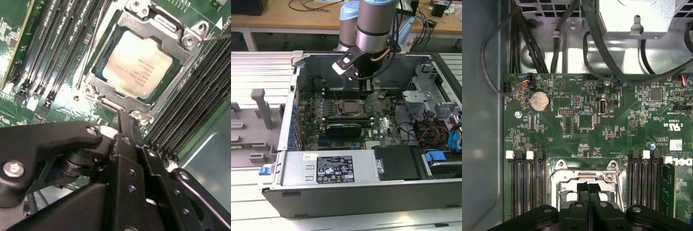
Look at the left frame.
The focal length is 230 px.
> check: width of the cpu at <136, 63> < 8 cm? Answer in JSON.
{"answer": true}
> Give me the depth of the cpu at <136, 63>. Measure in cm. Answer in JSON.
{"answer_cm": 17.4}
